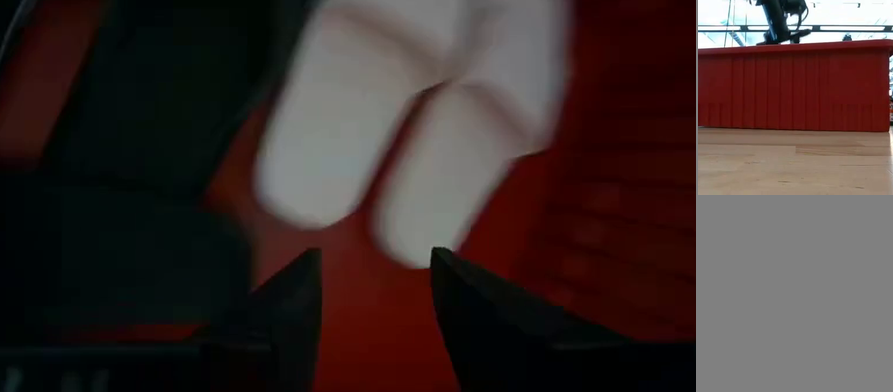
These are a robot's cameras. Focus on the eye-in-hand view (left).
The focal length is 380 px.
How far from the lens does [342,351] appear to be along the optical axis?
273mm

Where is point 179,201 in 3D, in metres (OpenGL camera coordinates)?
(-0.091, -0.003, -0.201)

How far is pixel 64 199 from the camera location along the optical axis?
18.2 centimetres

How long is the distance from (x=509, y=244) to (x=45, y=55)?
0.350 m

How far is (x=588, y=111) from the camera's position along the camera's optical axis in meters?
0.348

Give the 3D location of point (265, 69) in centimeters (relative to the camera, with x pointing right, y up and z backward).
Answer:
(-4.5, 6.9, -20.6)

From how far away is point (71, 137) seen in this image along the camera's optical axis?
17.8cm

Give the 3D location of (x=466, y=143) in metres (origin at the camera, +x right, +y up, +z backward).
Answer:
(0.089, 0.039, -0.283)

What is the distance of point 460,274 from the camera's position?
8.6 cm

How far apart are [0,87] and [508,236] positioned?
35.8 centimetres

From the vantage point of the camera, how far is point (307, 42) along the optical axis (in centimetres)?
22.0

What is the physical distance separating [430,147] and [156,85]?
7.03 inches

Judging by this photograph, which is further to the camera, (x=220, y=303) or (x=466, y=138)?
(x=466, y=138)

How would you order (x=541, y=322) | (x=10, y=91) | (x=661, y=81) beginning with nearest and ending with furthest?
(x=541, y=322)
(x=10, y=91)
(x=661, y=81)

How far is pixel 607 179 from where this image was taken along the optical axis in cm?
32.3

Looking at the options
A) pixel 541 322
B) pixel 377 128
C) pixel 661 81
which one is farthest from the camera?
pixel 661 81

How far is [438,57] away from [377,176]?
89 mm

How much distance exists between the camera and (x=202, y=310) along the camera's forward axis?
21.1 centimetres

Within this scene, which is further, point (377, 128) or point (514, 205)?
point (514, 205)

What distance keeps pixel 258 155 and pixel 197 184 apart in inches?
1.57

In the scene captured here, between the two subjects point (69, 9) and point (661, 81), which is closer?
point (69, 9)

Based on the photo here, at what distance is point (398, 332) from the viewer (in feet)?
0.954

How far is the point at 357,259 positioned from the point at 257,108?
12.6 cm
